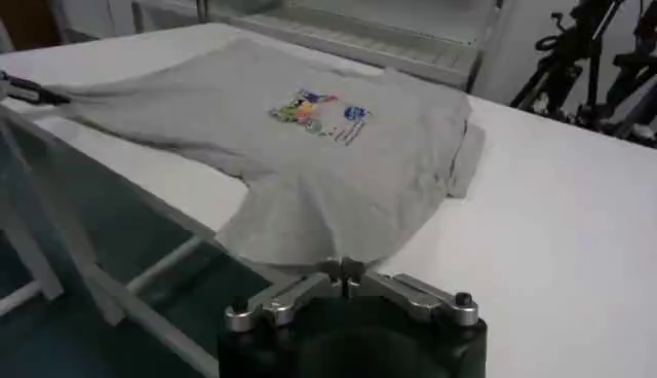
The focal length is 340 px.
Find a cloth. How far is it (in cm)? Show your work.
Pixel: (350, 149)
Edges: (67, 112), (462, 195)
Apparent size = √((462 − 67)² + (195 − 112)²) = 404 px
True size ≈ 55.4 cm
Distance from the camera = focal length × true size ÷ apparent size = 340 × 55.4 ÷ 404 = 46.6 cm
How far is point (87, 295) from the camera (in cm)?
105.5
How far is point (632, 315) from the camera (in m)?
0.304
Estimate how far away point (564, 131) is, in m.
0.608
